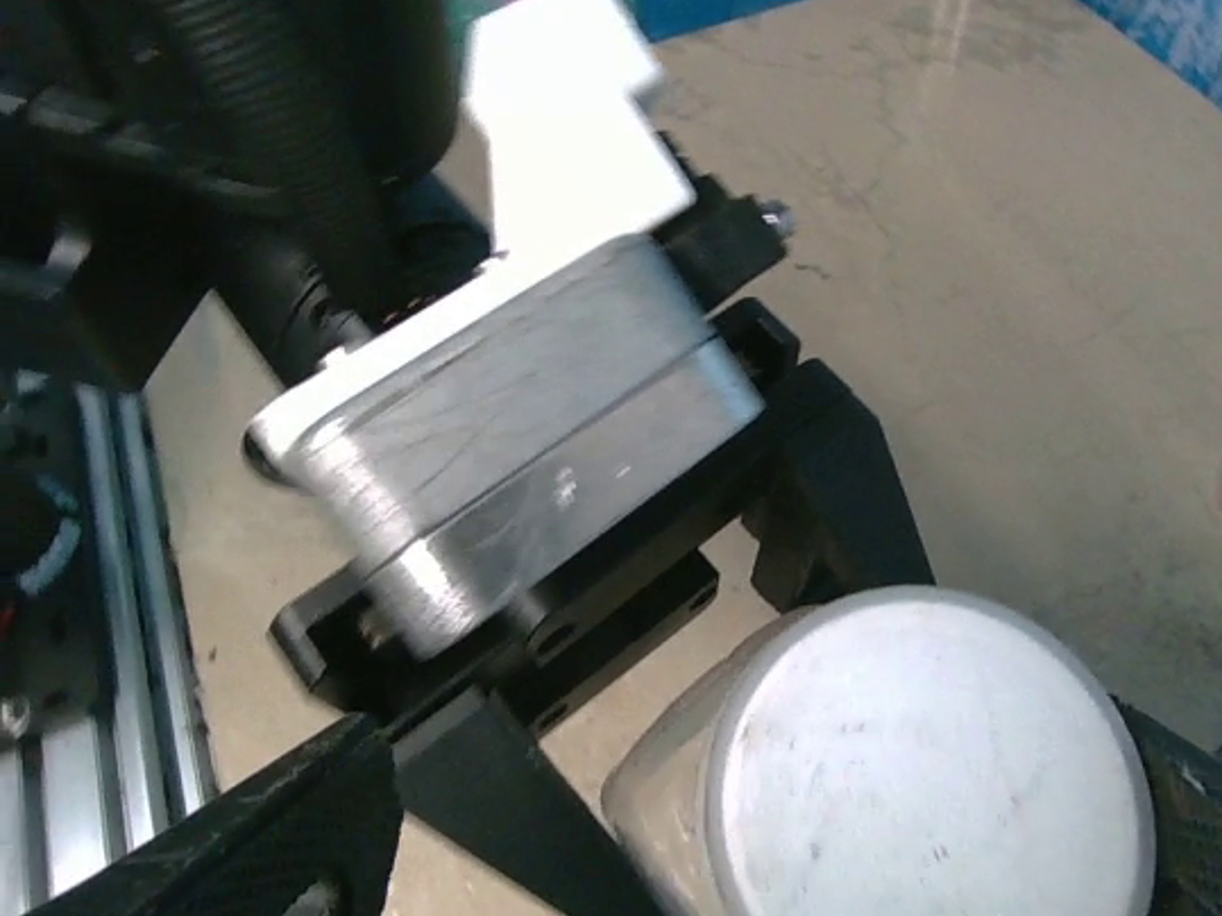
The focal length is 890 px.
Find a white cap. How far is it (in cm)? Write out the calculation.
Position in the image: (930, 821)
Edges: (706, 795), (1146, 795)
Apparent size = 1146 - 706 = 440 px
Actual size: about 3.9 cm
Depth = focal length * actual size / apparent size = 890 * 3.9 / 440 = 7.9 cm
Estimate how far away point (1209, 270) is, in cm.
53.1
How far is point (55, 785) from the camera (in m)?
0.369
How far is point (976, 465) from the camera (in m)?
0.455
